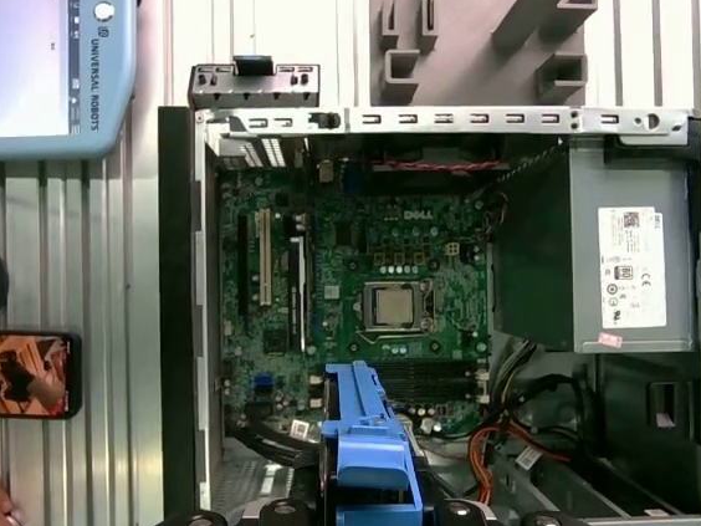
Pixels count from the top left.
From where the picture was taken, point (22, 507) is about 17.3 inches away.
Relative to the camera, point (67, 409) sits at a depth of 17.0 inches.
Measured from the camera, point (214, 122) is 12.4 inches away.
